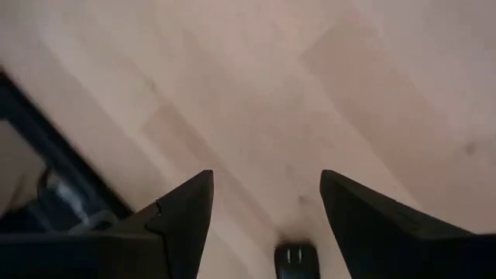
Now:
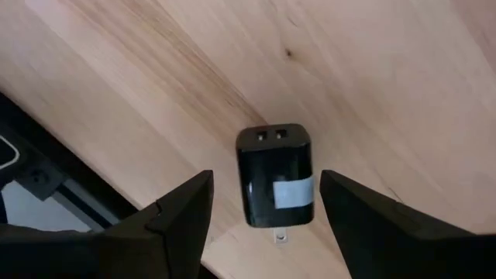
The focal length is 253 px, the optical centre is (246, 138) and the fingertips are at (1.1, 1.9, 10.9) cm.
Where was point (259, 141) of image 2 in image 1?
[288, 263]
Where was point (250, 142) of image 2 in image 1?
[283, 263]
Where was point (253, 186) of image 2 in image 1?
out of view
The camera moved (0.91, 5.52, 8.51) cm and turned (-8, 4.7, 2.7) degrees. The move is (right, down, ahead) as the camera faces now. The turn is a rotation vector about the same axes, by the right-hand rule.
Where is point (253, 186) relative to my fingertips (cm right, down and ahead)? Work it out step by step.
Same point in image 1: out of view, so can't triangulate
Estimated depth ≈ 10.7 cm
Right of the camera = (x - centre x) × depth / focal length = (253 - 246) × 10.7 / 253 = 0.3 cm
Down from the camera = (y - centre y) × depth / focal length = (186 - 138) × 10.7 / 253 = 2.0 cm
From the fingertips = (right, down, depth) - fingertips = (0.3, 2.0, 10.7) - (1.1, 1.9, 10.9) = (-0.8, 0.1, -0.2) cm
Between the fingers? yes
